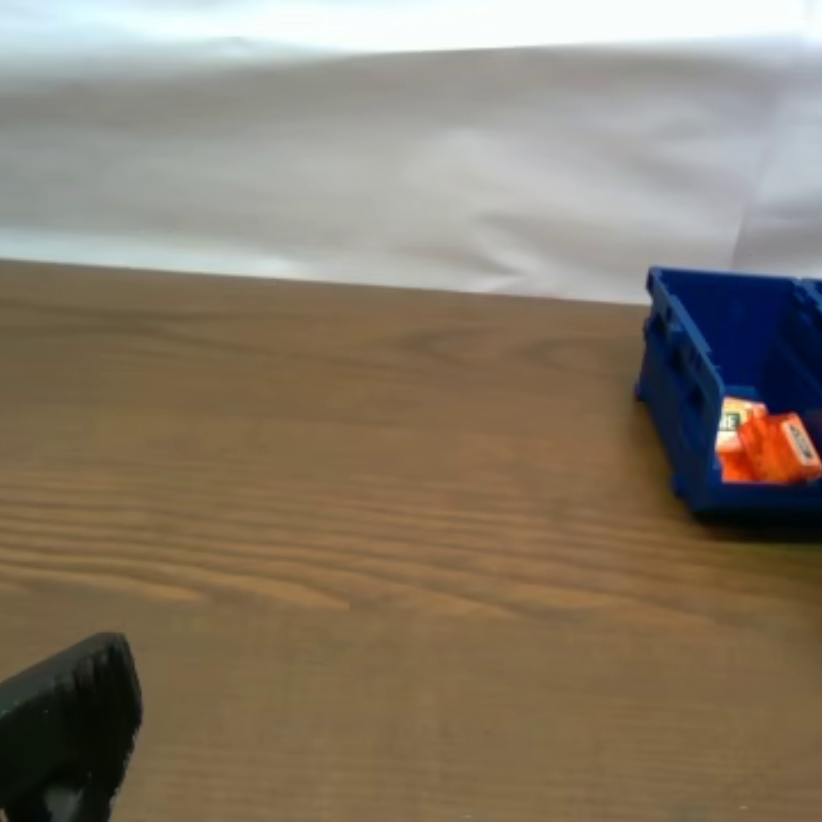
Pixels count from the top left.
In the photo, does the tray seen at (681, 423) appear to the left of the hand?
=> no
What's the approach-axis offset to the tray seen at (681, 423) from the fingertips in inches? Number only.
=> 11.5
